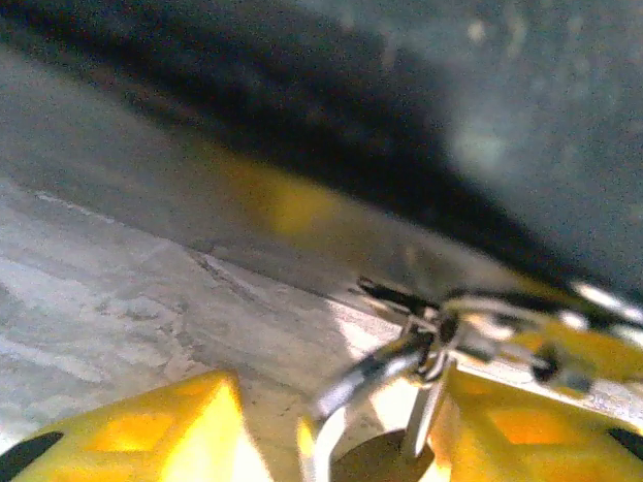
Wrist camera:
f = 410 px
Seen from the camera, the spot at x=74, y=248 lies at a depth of 0.089 meters.
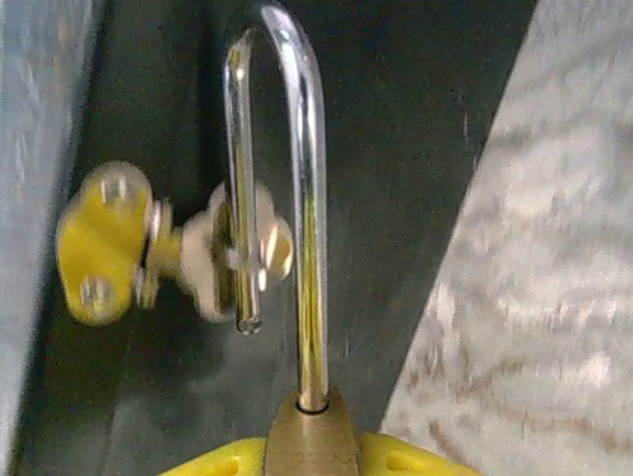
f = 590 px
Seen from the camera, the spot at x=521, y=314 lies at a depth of 0.119 meters.
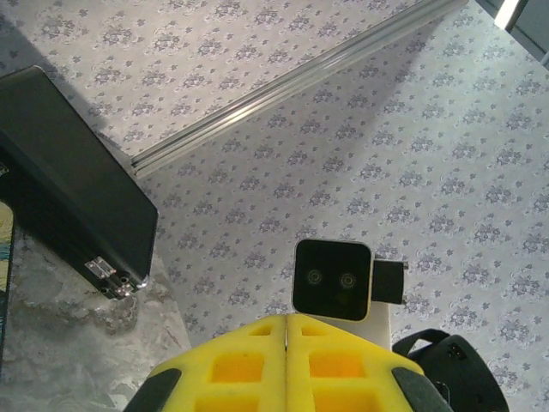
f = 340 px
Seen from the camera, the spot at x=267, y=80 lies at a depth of 0.843 meters.
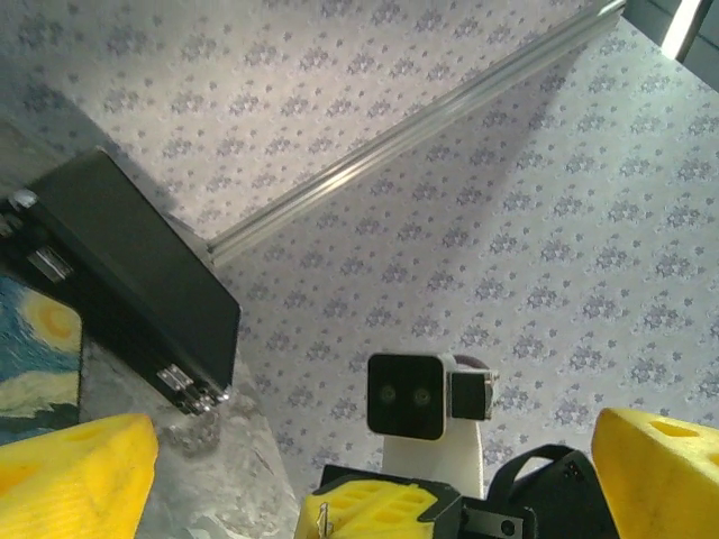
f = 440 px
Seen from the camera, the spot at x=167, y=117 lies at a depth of 0.655 meters.
